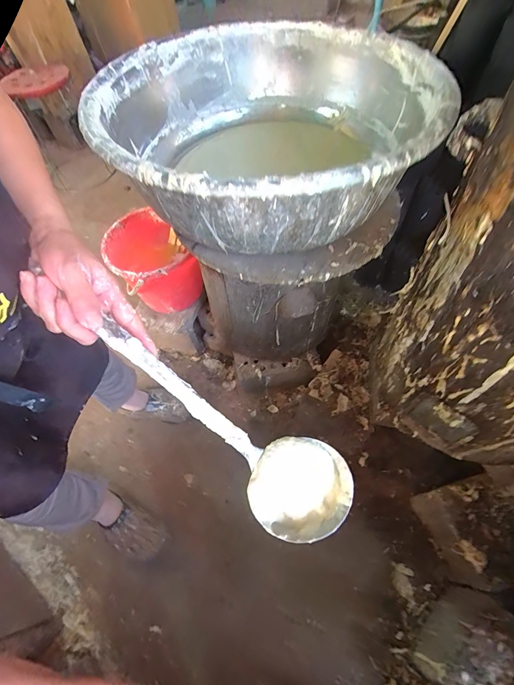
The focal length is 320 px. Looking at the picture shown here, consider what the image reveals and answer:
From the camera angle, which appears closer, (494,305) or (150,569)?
(494,305)

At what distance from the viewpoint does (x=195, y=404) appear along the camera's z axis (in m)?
0.312

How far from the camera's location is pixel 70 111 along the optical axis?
1630 mm

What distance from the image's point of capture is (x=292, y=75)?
70.5cm

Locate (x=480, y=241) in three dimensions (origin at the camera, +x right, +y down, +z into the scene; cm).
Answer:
(25.7, -11.7, 37.4)

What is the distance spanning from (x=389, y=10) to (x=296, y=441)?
6.795 feet

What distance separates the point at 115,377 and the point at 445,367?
2.303 feet

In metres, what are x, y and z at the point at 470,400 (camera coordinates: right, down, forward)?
(0.329, 0.089, 0.506)

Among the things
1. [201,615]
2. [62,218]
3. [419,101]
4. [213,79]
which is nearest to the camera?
[62,218]

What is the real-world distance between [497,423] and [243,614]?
702 mm

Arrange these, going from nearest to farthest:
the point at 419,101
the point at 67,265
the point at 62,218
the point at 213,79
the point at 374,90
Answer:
the point at 67,265 < the point at 62,218 < the point at 419,101 < the point at 374,90 < the point at 213,79

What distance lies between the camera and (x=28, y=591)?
0.773 metres

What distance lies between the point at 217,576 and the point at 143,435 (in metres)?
0.424

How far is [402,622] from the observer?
747mm

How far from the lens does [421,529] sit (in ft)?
2.680

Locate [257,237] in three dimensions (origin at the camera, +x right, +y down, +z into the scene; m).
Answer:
(0.000, -0.156, 0.476)

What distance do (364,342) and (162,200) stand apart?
64.6 cm

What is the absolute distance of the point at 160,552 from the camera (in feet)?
2.725

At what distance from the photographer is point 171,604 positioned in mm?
787

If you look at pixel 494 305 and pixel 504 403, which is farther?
pixel 504 403

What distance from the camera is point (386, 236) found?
596 mm

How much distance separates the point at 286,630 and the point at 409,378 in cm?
64.0

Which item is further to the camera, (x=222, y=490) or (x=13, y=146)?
(x=222, y=490)
